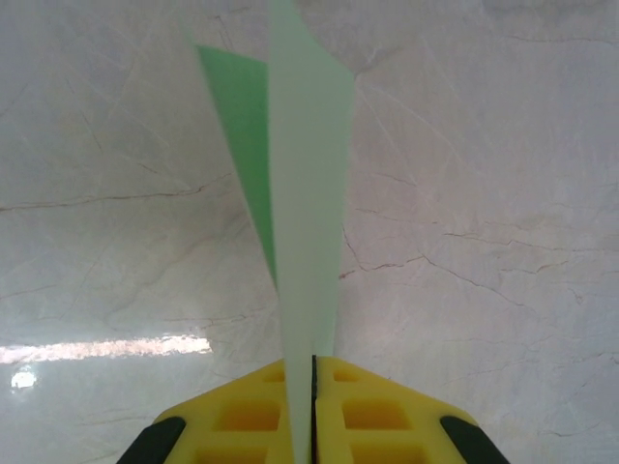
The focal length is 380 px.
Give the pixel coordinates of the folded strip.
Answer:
[308,193]

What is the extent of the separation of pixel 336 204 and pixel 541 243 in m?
0.14

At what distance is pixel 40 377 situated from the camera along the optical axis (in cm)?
13.1

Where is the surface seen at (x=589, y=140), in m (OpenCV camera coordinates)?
(0.166, -0.054, 0.220)

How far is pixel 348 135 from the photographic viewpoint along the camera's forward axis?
6.24 inches

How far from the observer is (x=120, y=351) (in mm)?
140

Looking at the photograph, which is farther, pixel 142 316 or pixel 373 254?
pixel 373 254

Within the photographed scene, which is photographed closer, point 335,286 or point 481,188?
point 335,286

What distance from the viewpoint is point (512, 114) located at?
19.1cm

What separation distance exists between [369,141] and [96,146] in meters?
0.10

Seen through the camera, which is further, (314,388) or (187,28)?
(187,28)

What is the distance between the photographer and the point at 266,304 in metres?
0.16

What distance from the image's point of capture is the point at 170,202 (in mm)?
135

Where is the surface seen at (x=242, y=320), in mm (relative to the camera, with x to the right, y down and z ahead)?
(-26, 36, 157)

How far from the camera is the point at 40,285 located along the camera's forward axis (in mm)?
125

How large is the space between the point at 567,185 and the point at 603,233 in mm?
57

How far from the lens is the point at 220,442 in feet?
0.19
